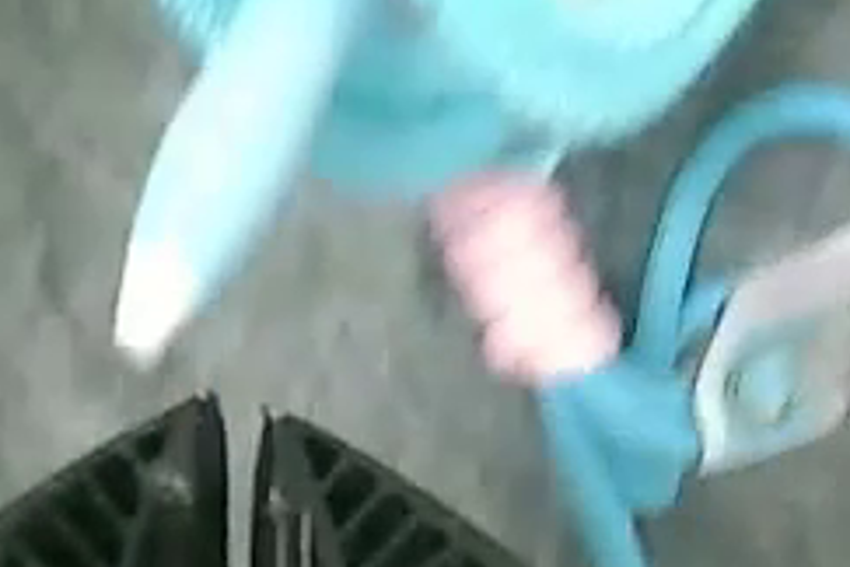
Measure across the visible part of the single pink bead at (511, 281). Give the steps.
Physical span: about 1.9 cm
Endpoints: (461, 303), (586, 249)
Span in the image = sqrt((586 - 461)^2 + (303 - 249)^2) = 136 px
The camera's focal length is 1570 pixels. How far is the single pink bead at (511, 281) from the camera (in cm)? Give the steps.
Depth = focal length * physical span / span in the image = 1570 * 1.9 / 136 = 21.9 cm
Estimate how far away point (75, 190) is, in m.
0.212
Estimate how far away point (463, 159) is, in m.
0.200
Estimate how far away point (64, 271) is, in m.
0.212
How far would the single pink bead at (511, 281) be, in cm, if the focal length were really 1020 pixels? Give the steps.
Depth = focal length * physical span / span in the image = 1020 * 1.9 / 136 = 14.2 cm
